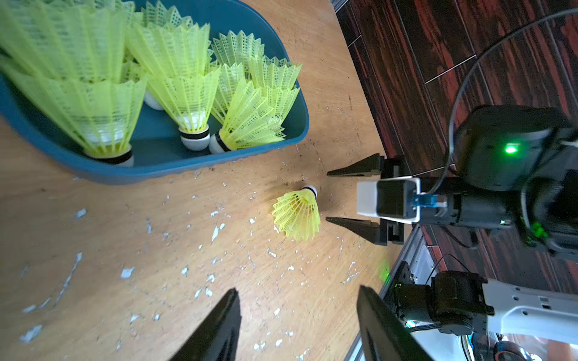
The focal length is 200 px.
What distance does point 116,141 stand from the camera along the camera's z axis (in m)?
0.142

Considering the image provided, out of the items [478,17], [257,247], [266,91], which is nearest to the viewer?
[266,91]

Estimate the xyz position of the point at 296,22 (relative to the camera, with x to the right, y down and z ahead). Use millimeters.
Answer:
(6, -336, 456)

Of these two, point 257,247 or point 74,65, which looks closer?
point 74,65

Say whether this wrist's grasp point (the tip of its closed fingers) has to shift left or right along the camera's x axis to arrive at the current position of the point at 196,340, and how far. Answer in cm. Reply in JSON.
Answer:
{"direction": "left", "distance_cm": 3.0}

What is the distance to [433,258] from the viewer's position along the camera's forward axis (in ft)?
2.216

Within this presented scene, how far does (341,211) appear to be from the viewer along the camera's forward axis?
15.24 inches

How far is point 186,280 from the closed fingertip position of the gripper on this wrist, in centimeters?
13.7

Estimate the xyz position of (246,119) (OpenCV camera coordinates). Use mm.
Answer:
(-50, -62, 213)

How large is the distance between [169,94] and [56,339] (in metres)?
0.169

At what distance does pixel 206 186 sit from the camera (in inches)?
8.63

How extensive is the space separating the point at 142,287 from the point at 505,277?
84.6 cm

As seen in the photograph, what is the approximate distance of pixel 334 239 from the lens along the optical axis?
1.151 ft

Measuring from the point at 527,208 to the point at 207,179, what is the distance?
0.334m

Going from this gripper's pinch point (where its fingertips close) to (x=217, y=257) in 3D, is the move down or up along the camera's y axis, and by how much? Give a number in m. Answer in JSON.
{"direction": "down", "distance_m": 0.023}

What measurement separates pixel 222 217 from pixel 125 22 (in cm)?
16.4

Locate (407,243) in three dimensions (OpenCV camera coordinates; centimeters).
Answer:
(32.1, 16.3, 57.2)

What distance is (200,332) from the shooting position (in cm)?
6.4

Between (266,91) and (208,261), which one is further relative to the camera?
(266,91)

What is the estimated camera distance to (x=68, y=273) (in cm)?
13.9

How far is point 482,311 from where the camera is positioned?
0.318m

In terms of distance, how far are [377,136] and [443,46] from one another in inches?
10.52

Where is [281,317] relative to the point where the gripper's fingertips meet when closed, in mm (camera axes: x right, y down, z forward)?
(-15, 102, 147)

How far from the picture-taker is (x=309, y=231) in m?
0.276

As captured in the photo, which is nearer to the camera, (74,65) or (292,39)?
(74,65)

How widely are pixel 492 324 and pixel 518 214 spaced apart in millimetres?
223

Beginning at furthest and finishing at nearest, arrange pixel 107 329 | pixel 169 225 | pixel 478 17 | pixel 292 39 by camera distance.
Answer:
pixel 478 17
pixel 292 39
pixel 169 225
pixel 107 329
